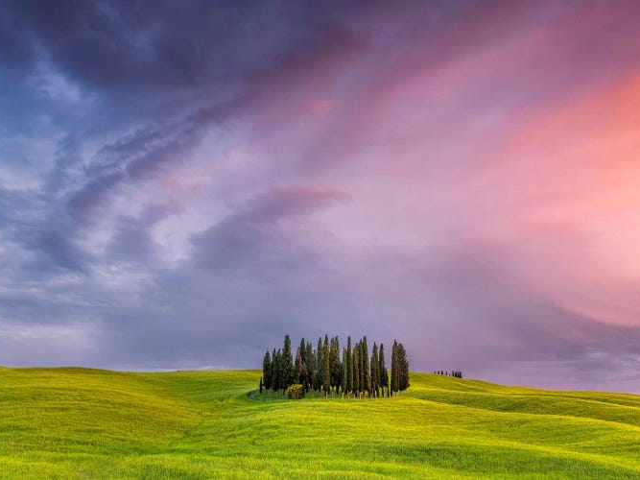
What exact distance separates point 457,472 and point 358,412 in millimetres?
31778

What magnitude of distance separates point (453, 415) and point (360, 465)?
3446cm

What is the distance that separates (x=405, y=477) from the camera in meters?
29.7

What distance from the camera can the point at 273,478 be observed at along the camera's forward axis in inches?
1105

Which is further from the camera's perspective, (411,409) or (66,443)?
(411,409)

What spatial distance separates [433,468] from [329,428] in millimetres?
17402

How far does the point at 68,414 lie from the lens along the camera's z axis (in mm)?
52641

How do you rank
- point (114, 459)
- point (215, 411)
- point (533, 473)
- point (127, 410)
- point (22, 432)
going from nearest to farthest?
point (533, 473) → point (114, 459) → point (22, 432) → point (127, 410) → point (215, 411)

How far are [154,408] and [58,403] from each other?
10538 mm

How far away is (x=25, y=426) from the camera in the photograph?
46.8 meters

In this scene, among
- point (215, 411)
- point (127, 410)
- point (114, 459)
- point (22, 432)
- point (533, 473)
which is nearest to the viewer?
point (533, 473)

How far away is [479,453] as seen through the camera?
3758 centimetres

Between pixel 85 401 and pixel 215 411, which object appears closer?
pixel 85 401

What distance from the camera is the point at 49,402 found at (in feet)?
190

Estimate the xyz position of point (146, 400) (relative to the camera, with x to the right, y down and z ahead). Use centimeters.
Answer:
(-2190, 2030, 6970)

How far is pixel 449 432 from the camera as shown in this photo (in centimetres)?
4970

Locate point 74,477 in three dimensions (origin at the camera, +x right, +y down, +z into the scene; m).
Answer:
(-13.81, 13.37, 31.09)

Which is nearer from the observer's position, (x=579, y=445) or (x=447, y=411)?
(x=579, y=445)

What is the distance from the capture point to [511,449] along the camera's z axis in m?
38.8

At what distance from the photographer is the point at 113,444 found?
43759mm

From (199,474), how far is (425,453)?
15.7 m

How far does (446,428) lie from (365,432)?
9.73m

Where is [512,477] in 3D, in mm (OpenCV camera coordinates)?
(10953, 13497, 31359)
